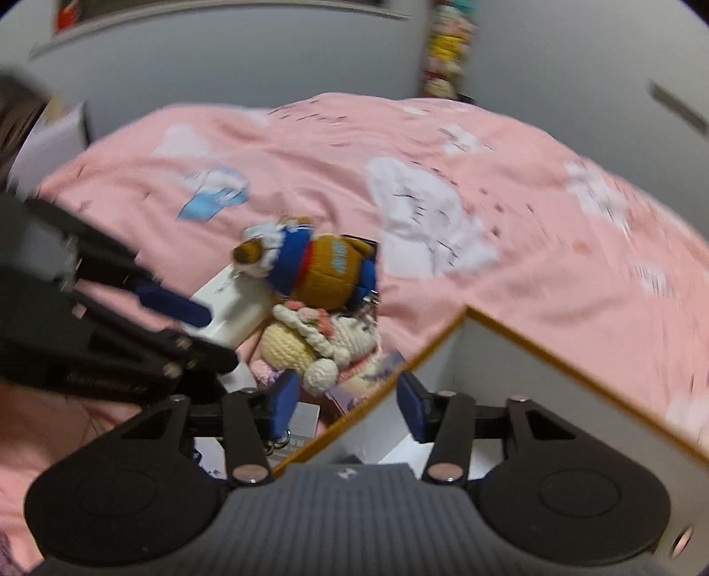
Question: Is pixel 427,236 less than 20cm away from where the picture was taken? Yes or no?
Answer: No.

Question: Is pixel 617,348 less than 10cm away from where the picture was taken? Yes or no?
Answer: No.

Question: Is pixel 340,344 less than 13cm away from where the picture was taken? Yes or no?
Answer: No.

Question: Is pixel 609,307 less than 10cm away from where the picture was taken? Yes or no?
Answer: No.

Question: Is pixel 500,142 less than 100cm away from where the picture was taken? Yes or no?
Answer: Yes.

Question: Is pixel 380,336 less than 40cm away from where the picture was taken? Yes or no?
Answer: Yes.

